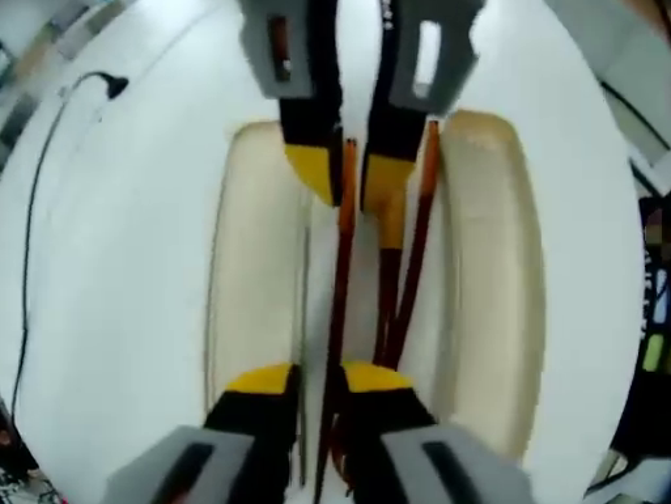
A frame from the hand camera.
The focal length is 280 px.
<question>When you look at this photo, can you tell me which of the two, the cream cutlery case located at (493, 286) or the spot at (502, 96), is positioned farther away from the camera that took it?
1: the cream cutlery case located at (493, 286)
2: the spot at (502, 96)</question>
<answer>2</answer>
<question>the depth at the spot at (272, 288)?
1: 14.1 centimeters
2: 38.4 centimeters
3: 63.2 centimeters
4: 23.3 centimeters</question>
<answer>1</answer>
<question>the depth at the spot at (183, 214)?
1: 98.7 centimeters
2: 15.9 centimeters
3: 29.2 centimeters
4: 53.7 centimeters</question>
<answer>2</answer>
